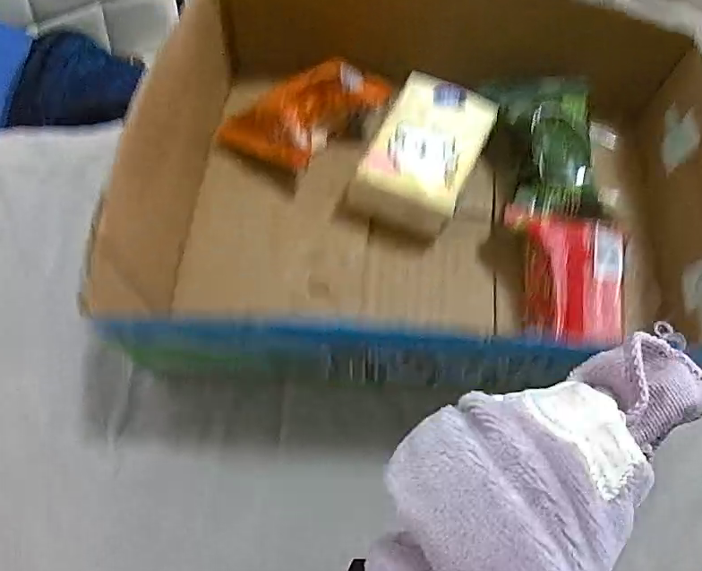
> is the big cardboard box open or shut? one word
open
> What's the camera's distance to the red packet at (573, 268)? Roughly is fine.
31 cm
> please estimate depth for the pale yellow carton at (425, 156)
Roughly is fine.
33 cm
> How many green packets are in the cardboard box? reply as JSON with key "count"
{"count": 1}
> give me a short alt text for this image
Packaged items in a cardboard box
> Quick check: how far is the pale yellow carton at (425, 156) from the red packet at (573, 268)? Roughly is fine.
11 cm
